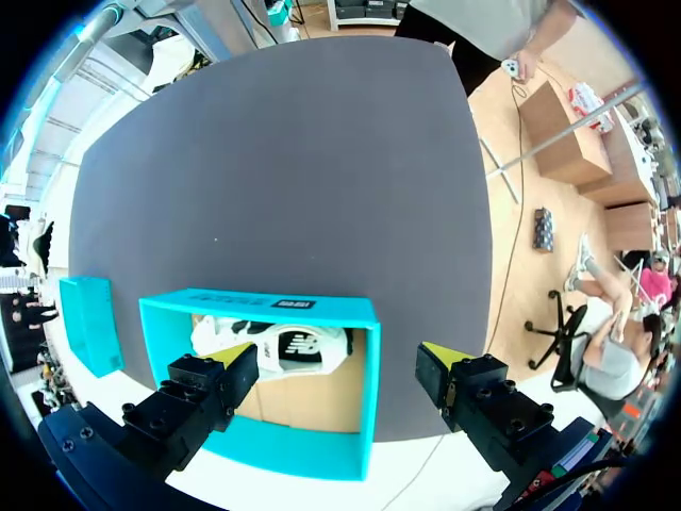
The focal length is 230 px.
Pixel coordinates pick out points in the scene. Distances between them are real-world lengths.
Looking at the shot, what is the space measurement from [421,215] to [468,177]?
0.130m

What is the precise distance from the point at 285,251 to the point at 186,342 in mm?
290

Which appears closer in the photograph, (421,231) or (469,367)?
(469,367)

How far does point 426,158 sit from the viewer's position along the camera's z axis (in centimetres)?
35.7

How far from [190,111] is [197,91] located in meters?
0.079

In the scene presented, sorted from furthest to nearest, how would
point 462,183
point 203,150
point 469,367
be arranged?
point 203,150 → point 462,183 → point 469,367

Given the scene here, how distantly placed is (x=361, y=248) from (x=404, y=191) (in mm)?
125

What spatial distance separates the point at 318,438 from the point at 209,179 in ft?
1.879

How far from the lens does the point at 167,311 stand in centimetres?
32.2

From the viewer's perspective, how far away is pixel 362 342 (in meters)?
0.368

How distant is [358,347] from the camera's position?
368mm

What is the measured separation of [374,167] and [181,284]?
0.453 metres

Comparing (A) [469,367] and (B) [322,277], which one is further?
(B) [322,277]

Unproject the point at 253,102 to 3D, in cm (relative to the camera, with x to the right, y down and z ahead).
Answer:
(-18.7, -34.7, 38.1)

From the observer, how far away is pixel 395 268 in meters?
0.364

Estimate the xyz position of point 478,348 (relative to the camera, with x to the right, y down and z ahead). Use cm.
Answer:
(27.2, 17.1, 35.4)

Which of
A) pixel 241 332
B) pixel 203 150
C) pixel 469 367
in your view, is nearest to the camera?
pixel 469 367

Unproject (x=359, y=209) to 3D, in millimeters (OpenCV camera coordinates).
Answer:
(34, -85, 368)

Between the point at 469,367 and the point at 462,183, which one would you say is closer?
the point at 469,367

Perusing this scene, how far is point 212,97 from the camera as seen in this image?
15.34 inches

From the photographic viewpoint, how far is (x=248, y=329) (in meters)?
0.304

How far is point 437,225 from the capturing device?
358 mm

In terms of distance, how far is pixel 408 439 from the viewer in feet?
1.191
